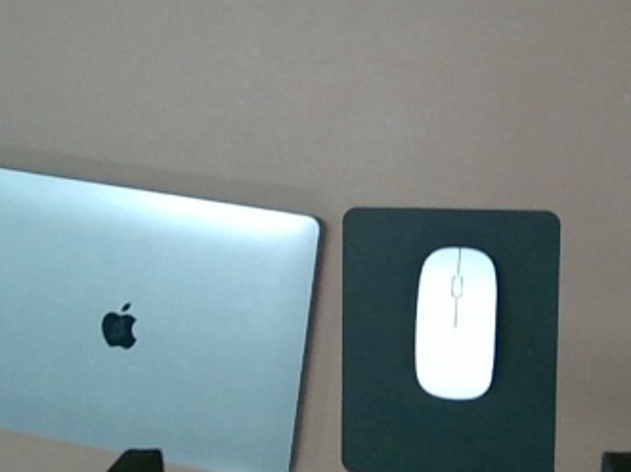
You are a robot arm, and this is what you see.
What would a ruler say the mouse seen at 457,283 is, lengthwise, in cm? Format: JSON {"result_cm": 11.3}
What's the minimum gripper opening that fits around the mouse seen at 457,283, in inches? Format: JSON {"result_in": 2.3}
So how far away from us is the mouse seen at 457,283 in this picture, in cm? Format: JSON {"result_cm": 54.7}
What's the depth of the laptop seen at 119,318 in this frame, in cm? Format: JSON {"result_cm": 58.5}
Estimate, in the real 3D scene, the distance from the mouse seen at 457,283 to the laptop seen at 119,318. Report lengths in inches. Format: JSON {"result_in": 10.7}
